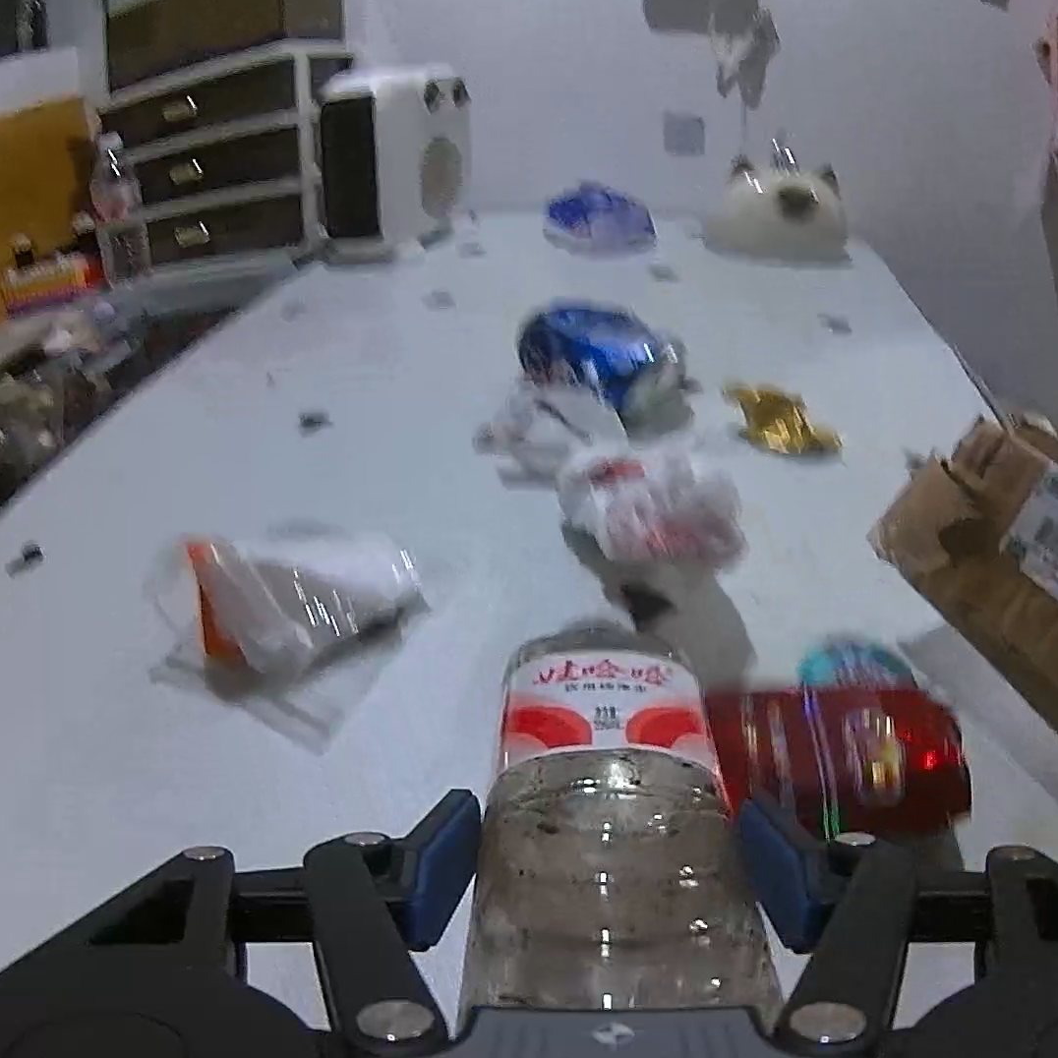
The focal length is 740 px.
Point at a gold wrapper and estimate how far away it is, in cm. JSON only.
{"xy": [781, 421], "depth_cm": 43.0}
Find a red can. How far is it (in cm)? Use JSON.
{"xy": [850, 745], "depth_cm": 22.1}
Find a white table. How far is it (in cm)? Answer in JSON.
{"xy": [73, 706], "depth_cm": 27.2}
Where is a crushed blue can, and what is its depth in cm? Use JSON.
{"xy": [604, 357], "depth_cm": 41.2}
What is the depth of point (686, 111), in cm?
81.2
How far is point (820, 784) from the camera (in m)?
0.218
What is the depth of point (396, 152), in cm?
64.4
